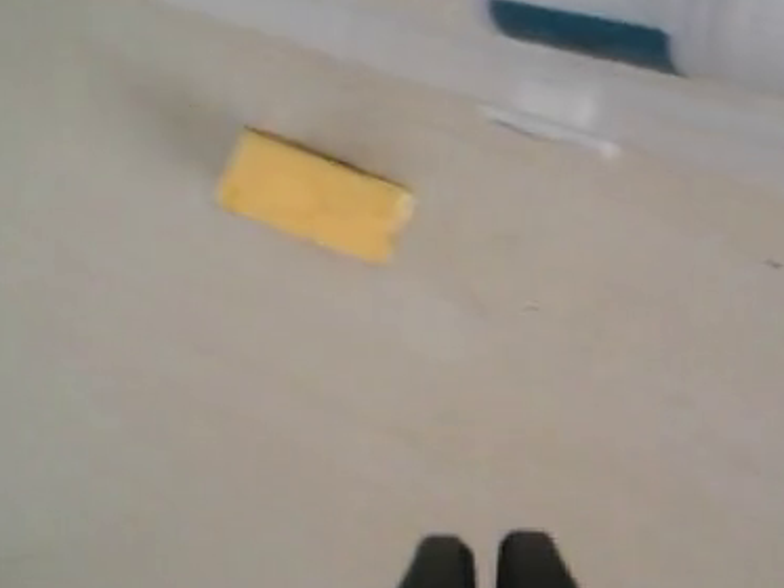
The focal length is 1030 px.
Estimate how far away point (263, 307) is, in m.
0.45
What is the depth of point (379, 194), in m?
0.41
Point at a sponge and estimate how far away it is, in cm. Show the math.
Location: (307, 196)
Opposite edges: (229, 165), (397, 230)
Size in the image = sqrt((397 - 229)^2 + (230 - 165)^2) = 180 px
Physical size: about 7.0 cm
Distance = focal length * physical size / size in the image = 1030 * 7.0 / 180 = 40.1 cm
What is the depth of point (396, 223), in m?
0.42
